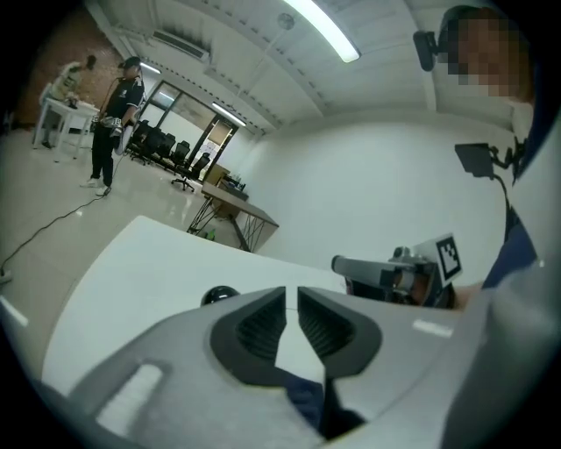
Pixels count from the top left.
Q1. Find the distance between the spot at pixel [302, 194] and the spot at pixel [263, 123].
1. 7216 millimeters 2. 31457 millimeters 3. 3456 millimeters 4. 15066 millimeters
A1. 3

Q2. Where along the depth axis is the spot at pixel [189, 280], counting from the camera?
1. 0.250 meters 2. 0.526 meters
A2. 1

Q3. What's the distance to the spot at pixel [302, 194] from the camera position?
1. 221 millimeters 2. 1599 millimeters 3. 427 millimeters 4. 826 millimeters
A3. 2

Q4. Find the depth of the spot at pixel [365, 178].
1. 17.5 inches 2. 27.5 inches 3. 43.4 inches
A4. 3

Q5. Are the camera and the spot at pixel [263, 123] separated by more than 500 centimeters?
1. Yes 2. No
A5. 2

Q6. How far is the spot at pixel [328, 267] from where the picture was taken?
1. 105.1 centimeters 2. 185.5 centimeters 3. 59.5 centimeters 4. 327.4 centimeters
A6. 1

